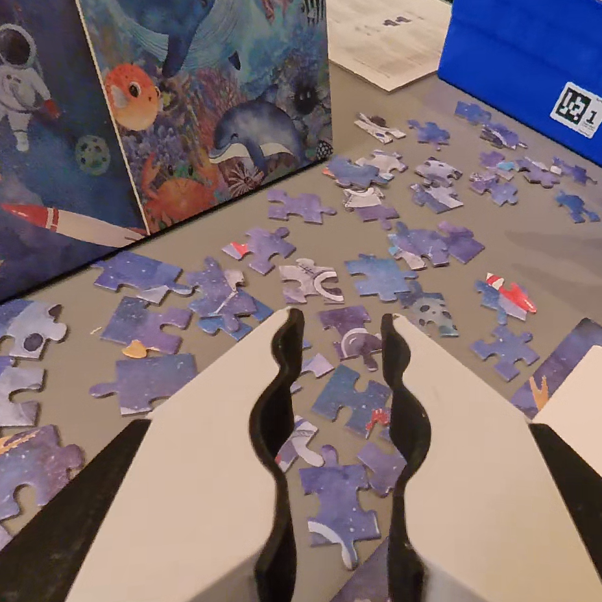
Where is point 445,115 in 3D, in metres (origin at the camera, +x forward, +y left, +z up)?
(0.458, -0.125, 0.152)

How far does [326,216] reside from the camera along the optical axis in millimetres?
326

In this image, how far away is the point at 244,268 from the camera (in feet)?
0.919

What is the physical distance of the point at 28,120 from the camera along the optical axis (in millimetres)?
227

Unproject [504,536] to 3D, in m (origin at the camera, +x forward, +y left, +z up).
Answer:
(0.067, -0.029, -0.034)

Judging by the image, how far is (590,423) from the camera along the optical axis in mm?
240

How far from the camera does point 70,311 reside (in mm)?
241

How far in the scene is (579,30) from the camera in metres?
0.413

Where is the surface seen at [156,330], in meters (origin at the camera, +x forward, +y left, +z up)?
(0.240, 0.063, -0.015)

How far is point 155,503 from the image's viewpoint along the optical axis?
78mm

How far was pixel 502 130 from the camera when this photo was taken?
45.6 centimetres

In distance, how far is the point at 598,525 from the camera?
0.068 meters
